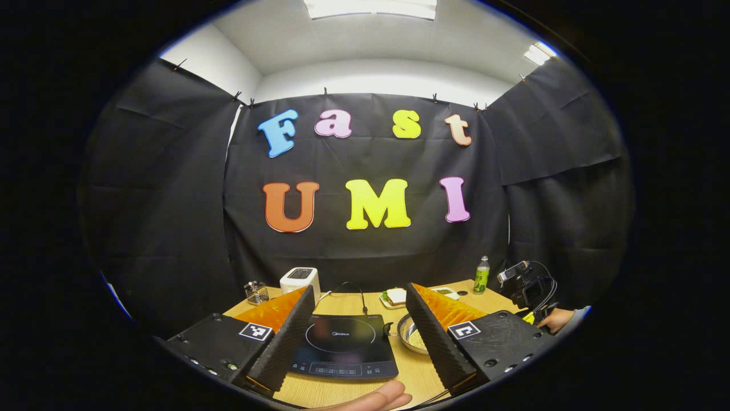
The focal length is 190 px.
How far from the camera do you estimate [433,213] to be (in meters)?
0.955

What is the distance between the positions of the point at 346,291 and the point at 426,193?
0.754 m

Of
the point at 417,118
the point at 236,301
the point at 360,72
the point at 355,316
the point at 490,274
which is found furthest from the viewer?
the point at 360,72

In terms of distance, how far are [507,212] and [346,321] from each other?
112.6cm

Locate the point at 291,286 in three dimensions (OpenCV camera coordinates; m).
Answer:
(-0.258, 0.318, 0.558)

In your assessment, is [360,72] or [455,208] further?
[360,72]

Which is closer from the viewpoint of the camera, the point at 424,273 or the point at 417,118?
the point at 424,273

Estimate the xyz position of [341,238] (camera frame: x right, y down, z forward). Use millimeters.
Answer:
(-112, 181, 928)

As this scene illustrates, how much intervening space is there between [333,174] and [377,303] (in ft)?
2.499

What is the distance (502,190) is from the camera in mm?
920

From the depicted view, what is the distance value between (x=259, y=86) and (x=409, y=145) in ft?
6.156

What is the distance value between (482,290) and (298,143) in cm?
129.8

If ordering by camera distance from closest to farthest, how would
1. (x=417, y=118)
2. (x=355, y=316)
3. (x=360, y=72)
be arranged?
1. (x=355, y=316)
2. (x=417, y=118)
3. (x=360, y=72)

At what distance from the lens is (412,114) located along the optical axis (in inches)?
40.84

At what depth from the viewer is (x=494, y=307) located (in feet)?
1.604

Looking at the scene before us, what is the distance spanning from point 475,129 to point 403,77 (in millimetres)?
875

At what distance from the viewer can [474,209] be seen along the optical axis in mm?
956

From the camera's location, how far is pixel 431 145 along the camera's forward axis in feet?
3.364

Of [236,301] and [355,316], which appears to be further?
[236,301]

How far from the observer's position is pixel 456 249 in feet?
3.004

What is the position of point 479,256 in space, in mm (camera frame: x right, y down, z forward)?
(680, 322, 880)

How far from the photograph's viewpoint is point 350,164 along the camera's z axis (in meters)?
0.976

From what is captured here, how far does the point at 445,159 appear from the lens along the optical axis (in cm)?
100.5
